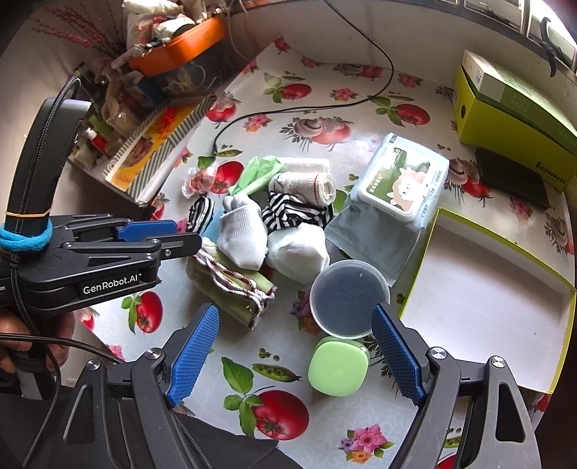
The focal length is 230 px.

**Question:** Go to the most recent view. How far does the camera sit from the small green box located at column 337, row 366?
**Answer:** about 6.5 inches

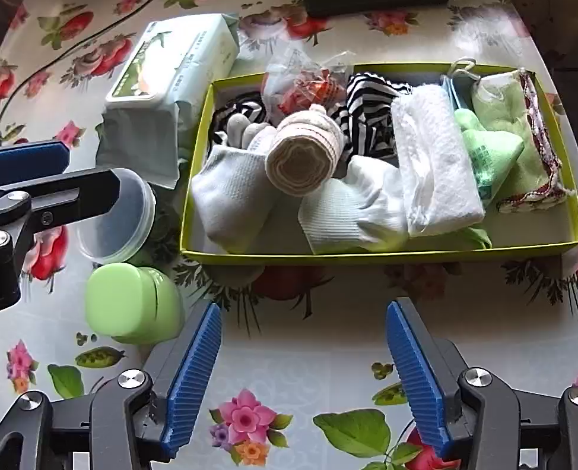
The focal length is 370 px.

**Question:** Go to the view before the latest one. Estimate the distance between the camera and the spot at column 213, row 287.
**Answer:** about 10.0 inches

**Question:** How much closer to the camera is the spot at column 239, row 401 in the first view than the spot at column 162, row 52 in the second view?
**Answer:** 2.1 inches

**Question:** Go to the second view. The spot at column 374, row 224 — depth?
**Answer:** about 8.6 inches

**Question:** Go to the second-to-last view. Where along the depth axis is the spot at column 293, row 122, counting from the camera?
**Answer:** about 15.4 inches

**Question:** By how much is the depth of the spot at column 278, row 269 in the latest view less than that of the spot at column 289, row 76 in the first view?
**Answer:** 7.7 inches

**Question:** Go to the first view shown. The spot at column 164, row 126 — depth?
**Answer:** about 20.9 inches

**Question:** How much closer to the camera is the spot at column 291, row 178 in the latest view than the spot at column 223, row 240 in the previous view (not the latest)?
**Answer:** 1.4 inches

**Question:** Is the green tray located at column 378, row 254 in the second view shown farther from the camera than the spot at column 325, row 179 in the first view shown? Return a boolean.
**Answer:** false

